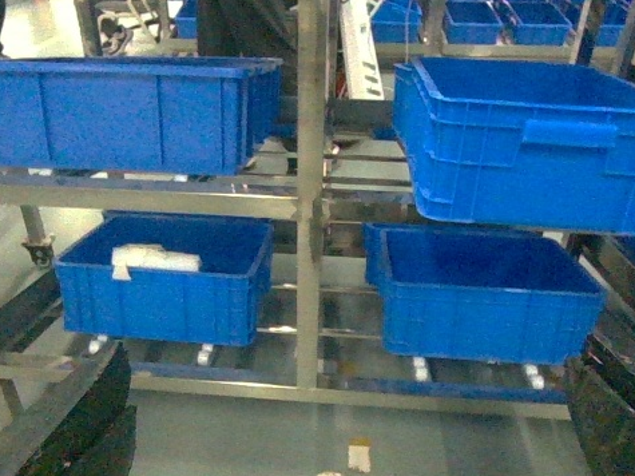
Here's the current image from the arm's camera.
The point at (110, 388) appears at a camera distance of 9.0 centimeters.
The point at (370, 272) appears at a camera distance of 144.2 centimeters.
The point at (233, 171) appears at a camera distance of 87.9 centimeters.
